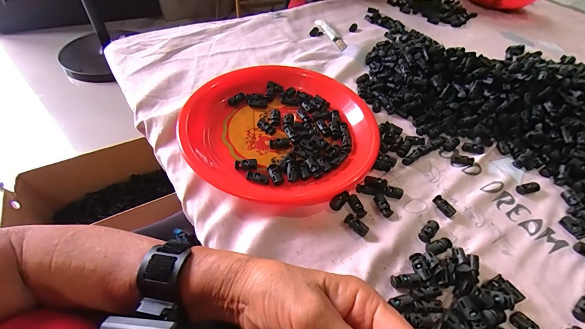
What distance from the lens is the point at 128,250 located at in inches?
9.51

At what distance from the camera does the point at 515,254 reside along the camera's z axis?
315 mm

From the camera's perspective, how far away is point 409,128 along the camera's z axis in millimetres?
433

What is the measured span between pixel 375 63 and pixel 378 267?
1.209 ft

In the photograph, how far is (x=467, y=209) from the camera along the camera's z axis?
348 millimetres

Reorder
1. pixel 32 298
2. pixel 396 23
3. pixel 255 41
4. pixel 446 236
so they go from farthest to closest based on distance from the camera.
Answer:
1. pixel 396 23
2. pixel 255 41
3. pixel 446 236
4. pixel 32 298

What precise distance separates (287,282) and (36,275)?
0.207 meters

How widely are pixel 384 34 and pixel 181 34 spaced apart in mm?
408

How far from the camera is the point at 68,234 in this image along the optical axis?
251mm

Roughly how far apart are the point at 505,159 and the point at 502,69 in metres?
0.138

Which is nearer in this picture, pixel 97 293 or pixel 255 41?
pixel 97 293

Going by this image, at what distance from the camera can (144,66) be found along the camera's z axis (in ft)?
1.545

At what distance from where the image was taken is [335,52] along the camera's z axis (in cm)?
55.4

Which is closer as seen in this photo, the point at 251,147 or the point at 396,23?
the point at 251,147

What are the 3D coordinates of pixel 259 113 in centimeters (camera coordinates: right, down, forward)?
(-4.8, -7.3, 42.2)

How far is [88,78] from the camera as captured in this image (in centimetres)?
114.5

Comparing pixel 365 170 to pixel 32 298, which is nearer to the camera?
pixel 32 298

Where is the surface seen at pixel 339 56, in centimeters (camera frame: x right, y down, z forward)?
(8.9, -20.4, 55.0)

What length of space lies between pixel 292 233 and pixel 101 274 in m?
0.173

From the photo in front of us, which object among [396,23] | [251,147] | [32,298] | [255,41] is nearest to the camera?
[32,298]

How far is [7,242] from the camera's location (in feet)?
0.777

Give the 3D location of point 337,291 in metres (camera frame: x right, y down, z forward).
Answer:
(0.030, 0.086, 0.197)

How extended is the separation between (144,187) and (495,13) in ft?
3.454
